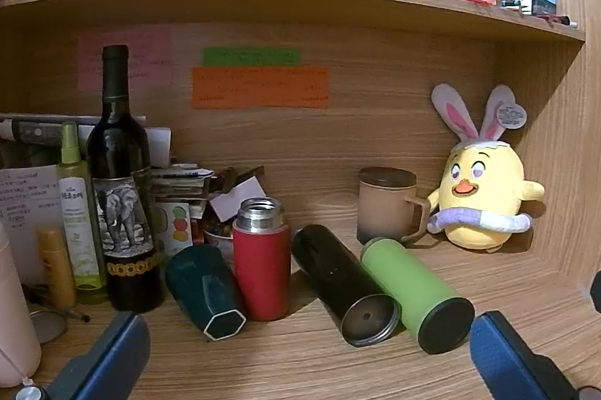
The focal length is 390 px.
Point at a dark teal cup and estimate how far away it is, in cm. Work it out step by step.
Location: (201, 282)
Edge pixels: (182, 250), (231, 336)
Size in pixels = √((231 - 182)² + (336 - 250)²) = 99 px
Actual size ≈ 10.4 cm
Distance = focal length · actual size / size in pixels = 390 · 10.4 / 99 = 41.0 cm
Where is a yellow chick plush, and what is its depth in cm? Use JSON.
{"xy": [483, 189], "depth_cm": 54.0}
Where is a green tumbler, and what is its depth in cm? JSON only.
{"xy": [437, 313], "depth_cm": 33.6}
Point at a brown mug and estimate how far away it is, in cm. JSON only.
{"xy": [389, 200], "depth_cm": 55.8}
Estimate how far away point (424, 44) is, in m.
0.585
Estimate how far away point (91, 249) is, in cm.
39.4
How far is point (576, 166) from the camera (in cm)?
46.8
